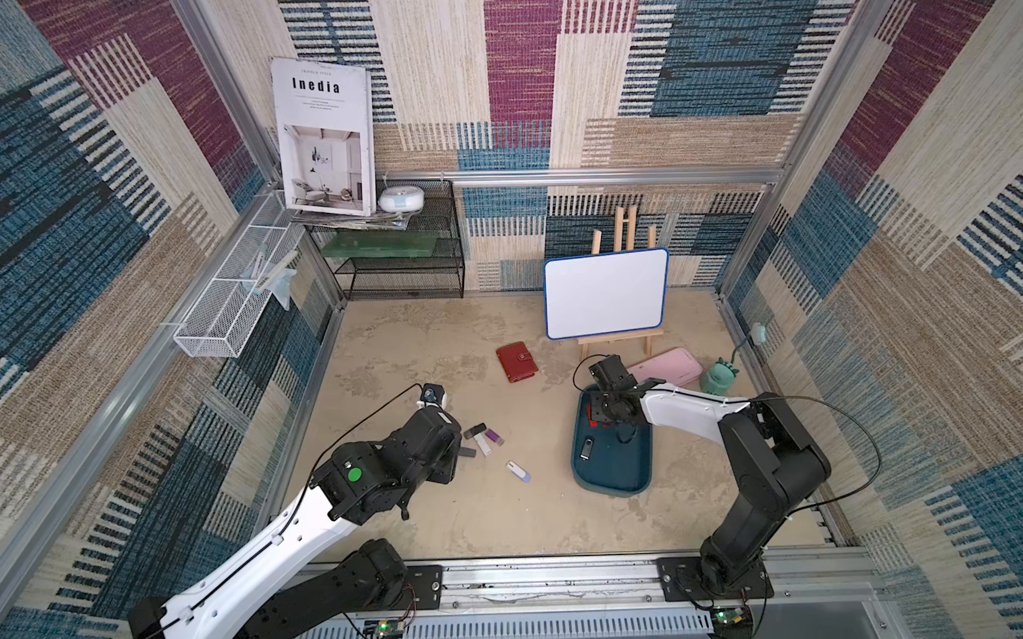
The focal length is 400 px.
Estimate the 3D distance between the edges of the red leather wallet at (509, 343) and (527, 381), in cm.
11.9
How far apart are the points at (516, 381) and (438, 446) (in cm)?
52.1
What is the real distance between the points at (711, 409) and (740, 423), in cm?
5.8
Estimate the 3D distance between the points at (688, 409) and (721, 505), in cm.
40.0
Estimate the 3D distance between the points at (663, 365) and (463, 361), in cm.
52.0
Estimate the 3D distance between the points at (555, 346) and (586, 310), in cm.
16.6
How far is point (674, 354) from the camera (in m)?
1.058
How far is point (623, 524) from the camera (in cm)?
82.5
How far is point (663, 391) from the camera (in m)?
0.653
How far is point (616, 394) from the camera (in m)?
0.760
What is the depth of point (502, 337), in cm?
113.0
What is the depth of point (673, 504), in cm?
84.6
